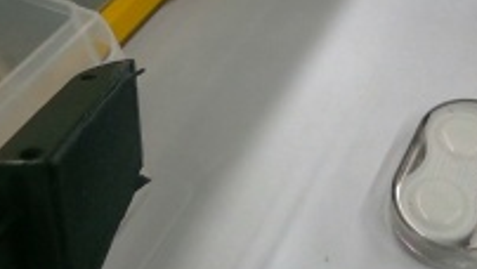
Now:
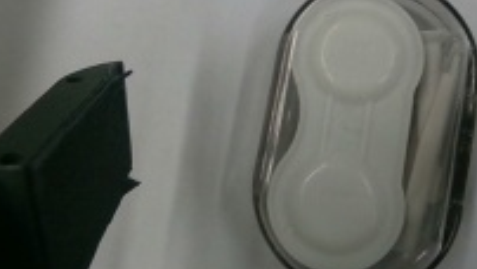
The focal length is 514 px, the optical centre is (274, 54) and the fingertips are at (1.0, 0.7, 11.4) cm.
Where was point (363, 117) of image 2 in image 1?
[462, 166]
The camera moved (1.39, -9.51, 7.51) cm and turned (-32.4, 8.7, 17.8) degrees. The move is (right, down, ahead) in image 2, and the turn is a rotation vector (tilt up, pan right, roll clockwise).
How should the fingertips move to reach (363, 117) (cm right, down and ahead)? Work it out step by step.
Match in image 1: (462, 166)
Lens distortion: small
Corrected for the turn = (462, 166) rotated by (32.4, -8.7, -17.8) degrees = (365, -183)
Disparity in y = -183 - 117 = -300 px
Pixels from centre = -183 - 54 = -237 px
Depth = (focal length · move down - pixels from centre · move ahead) / disparity = (514 · (-9.51) - (-237) · 7.51) / (-300) = (-4888.14 - (-1779.87)) / (-300) = -3108.27 / (-300) = 10.4 cm
Right of the camera = (x - centre x) · depth / focal length = (363 - 274) · 10.4 / 514 = 1.8 cm
Down from the camera = (y - centre y) · depth / focal length = (117 - 54) · 10.4 / 514 = 1.3 cm
From the fingertips = (right, down, depth) - fingertips = (1.8, 1.3, 10.4) - (1.0, 0.7, 11.4) = (0.8, 0.6, -1.0) cm
Is that point where the fingertips would close? yes
